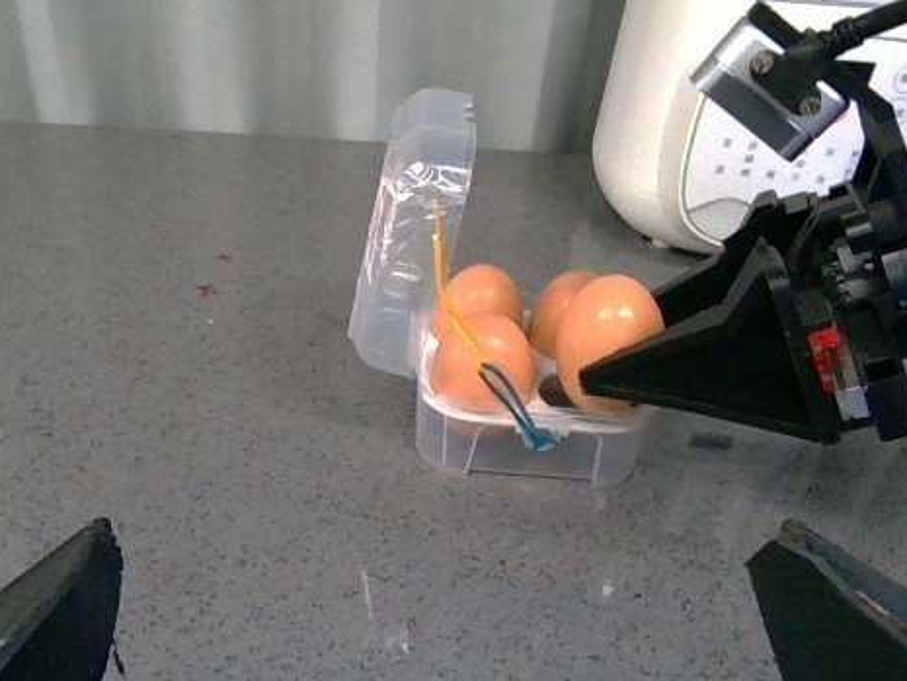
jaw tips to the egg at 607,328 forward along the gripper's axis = 17.8 centimeters.
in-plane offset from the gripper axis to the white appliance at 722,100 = Right 10.1 centimeters, up 2.6 centimeters.
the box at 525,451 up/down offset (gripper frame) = Down 11.1 centimeters.
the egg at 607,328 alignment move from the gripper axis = Right 7.9 centimeters, down 5.5 centimeters.
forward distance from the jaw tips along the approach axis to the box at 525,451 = 18.1 centimeters.
